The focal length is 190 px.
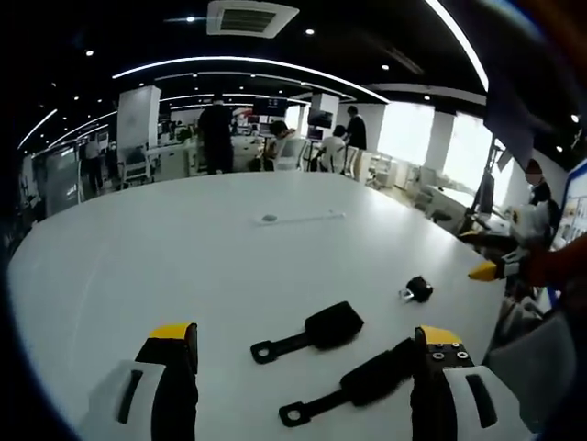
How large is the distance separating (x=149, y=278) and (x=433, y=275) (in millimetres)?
645

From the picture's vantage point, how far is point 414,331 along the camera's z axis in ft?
0.88

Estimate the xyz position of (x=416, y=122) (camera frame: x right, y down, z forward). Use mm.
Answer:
(2913, -2835, 3720)

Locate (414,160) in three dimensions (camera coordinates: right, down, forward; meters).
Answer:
(2.788, -1.842, 4.026)

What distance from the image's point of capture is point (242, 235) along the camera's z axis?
18.12 inches

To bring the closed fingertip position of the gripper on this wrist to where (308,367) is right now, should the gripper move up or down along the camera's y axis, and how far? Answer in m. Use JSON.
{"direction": "down", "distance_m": 0.114}

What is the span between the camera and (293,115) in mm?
5387

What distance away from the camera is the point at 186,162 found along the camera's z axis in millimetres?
2375

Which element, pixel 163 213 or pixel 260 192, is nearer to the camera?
pixel 163 213

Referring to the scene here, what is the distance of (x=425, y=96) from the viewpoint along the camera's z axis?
3.24 meters

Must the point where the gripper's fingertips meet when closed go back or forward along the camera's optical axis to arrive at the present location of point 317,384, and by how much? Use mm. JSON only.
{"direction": "forward", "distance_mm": 74}

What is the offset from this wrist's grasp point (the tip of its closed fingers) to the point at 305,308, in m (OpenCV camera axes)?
(0.002, 0.061, 0.185)

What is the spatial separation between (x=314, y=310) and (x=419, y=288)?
8.84 inches

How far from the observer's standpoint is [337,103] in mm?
5036

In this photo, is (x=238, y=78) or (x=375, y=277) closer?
(x=375, y=277)

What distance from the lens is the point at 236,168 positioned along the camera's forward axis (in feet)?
8.94

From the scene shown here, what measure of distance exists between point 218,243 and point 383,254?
0.41 m

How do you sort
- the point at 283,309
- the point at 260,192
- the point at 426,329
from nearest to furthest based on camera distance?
the point at 426,329, the point at 283,309, the point at 260,192

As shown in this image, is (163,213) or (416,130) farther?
(416,130)

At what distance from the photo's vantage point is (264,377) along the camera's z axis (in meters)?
0.19

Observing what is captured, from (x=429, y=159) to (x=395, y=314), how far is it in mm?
4824

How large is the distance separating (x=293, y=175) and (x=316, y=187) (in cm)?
20.9

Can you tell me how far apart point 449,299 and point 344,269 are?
270mm

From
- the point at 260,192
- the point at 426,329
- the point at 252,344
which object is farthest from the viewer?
the point at 260,192

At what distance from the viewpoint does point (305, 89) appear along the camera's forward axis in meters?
5.00

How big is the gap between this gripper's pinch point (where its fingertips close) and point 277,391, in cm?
14.7

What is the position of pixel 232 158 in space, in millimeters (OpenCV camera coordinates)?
(-997, -1083, 2511)
